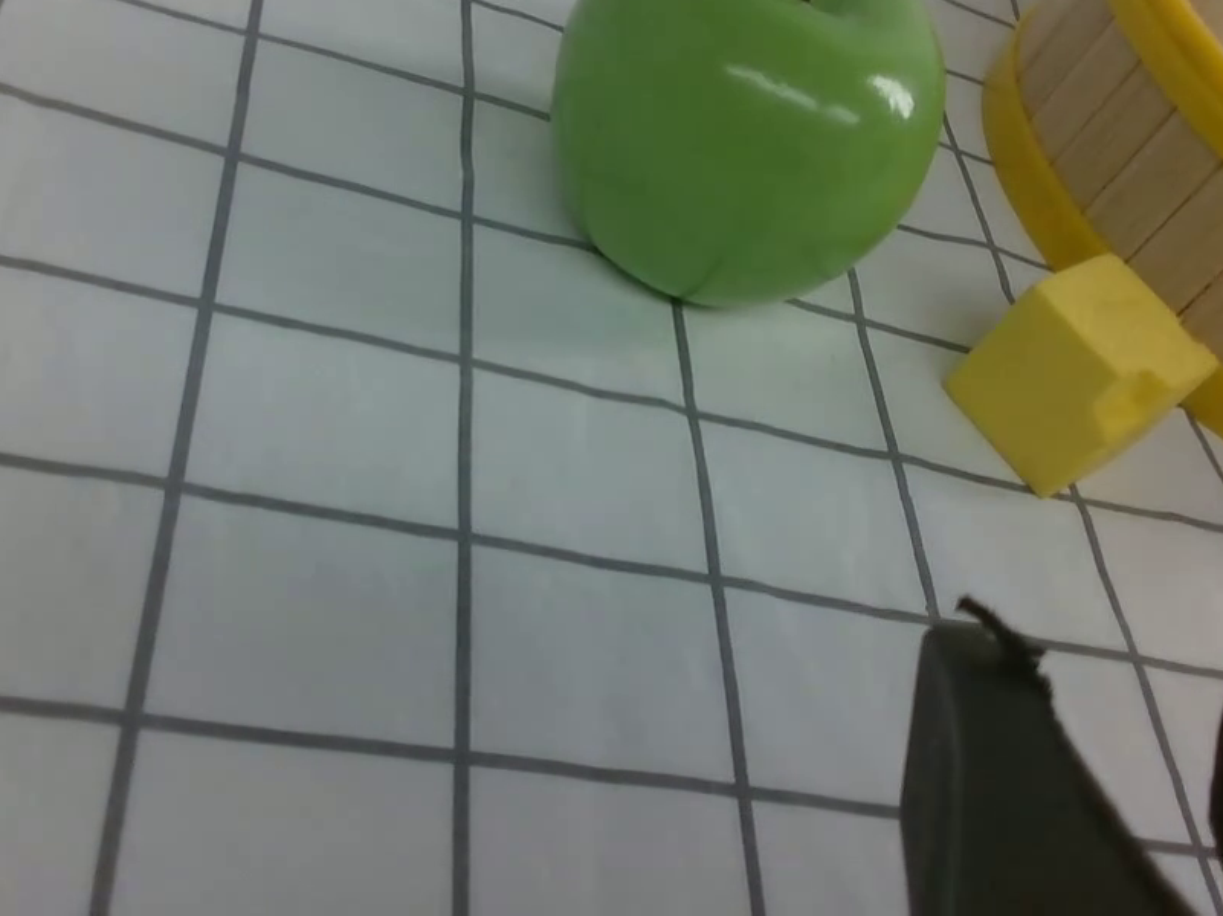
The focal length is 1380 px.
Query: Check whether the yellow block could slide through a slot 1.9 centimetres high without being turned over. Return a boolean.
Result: false
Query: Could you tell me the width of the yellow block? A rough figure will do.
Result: 5 centimetres
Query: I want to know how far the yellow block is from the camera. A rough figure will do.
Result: 28 centimetres
